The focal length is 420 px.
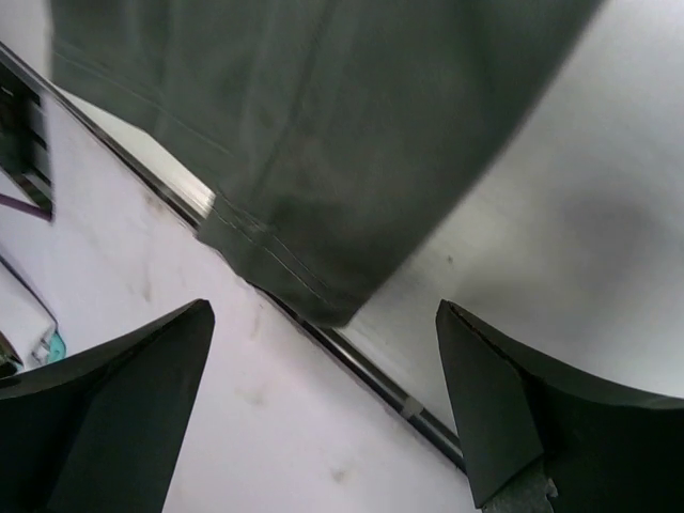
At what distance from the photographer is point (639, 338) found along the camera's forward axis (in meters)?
0.121

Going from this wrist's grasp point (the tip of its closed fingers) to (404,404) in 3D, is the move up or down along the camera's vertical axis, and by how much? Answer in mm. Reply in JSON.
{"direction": "down", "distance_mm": 46}

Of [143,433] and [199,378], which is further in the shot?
[199,378]

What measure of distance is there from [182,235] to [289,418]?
4.67 inches

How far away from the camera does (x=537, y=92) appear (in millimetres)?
107

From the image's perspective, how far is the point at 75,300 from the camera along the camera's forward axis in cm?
35.0

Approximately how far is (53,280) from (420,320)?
340 mm

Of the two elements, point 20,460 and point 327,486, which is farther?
point 327,486

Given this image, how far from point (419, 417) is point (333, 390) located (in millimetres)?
44

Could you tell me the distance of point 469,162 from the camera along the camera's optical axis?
122 mm

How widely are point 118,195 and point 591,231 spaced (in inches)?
9.00

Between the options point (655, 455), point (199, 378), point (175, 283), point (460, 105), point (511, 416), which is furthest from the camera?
point (175, 283)

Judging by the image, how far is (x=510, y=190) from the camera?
0.401 feet

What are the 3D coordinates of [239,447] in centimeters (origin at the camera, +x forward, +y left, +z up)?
(29.6, 7.3, -13.1)

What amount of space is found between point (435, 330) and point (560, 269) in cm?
5.2

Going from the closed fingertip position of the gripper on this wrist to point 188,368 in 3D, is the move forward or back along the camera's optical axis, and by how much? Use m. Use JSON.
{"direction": "back", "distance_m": 0.025}

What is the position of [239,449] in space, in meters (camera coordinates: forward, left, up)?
(0.297, 0.073, -0.133)

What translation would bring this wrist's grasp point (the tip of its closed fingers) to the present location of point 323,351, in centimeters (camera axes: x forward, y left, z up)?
(4.6, 0.3, -2.5)

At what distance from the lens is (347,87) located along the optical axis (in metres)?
0.126

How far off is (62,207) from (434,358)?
26.3 cm

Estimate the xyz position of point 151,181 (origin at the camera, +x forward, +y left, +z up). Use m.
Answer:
(0.215, 0.099, 0.042)

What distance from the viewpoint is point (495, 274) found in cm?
13.6

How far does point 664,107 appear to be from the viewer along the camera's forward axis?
96mm

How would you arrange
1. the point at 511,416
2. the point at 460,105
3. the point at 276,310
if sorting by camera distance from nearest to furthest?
the point at 511,416
the point at 460,105
the point at 276,310

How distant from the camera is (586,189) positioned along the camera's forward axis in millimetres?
111

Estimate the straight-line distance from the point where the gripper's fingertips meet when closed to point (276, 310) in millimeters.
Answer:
58
